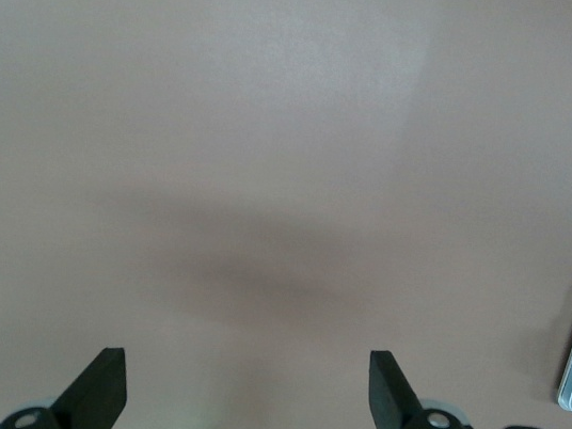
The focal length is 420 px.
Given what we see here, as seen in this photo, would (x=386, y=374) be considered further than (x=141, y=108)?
No

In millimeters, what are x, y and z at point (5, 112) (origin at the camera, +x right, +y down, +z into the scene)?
(-387, -141, 553)

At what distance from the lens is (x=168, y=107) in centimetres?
55.3

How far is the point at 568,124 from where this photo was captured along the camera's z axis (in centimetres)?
56.1

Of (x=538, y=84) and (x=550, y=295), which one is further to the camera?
(x=550, y=295)

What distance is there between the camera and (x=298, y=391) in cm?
64.9

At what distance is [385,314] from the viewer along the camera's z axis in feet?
2.037

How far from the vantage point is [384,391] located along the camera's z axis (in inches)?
5.15

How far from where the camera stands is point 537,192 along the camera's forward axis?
1.908 ft

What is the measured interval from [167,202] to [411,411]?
51.4 cm

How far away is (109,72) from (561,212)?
2.150 ft

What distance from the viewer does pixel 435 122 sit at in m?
0.559

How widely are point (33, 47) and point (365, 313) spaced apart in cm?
59.3

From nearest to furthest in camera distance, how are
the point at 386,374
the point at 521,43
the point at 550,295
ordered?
the point at 386,374, the point at 521,43, the point at 550,295

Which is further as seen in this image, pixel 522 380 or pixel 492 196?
pixel 522 380

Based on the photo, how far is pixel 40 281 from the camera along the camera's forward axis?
60.8cm

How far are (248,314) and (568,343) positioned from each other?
1.582 feet

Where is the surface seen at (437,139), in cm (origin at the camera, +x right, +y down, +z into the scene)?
(20.5, -10.3, 56.4)

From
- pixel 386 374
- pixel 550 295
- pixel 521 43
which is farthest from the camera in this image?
pixel 550 295

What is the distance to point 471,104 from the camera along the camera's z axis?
0.554 metres

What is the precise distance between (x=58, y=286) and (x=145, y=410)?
9.45 inches

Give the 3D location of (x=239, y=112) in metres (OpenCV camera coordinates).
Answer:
(-0.063, -0.138, 0.555)

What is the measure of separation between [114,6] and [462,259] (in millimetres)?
590
